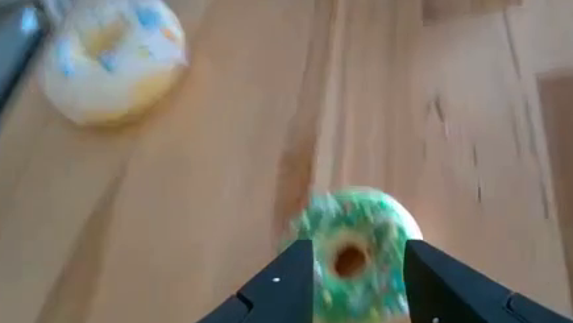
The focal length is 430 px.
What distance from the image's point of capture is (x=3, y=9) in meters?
0.399

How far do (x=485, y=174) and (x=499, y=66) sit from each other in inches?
2.04

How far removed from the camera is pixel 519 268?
0.127 m

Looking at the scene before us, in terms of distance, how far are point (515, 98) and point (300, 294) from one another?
5.03 inches

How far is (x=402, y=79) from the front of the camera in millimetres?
187

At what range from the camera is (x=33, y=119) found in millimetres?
287

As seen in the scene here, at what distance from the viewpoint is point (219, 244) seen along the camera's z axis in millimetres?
177

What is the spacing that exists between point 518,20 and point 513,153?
6.9cm

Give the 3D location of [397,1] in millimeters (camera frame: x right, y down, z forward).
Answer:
(56, -80, 216)

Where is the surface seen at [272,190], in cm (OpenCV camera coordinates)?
(-0.6, 1.2, 18.2)

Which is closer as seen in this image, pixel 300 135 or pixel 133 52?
pixel 300 135

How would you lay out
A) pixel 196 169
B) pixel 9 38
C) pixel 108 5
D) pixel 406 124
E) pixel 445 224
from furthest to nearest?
1. pixel 9 38
2. pixel 108 5
3. pixel 196 169
4. pixel 406 124
5. pixel 445 224

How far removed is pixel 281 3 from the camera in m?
0.253

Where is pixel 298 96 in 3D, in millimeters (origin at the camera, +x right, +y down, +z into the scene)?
(6, -30, 206)

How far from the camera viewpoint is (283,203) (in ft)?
0.577

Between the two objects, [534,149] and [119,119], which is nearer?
[534,149]

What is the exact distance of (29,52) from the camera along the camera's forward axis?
0.338 meters

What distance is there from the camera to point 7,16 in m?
0.387

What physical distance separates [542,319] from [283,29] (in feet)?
0.675

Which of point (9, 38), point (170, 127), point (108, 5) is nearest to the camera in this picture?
point (170, 127)

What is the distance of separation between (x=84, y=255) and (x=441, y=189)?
0.162 meters

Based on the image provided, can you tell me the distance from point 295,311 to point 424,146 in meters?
0.109

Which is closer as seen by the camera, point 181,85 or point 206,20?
point 181,85
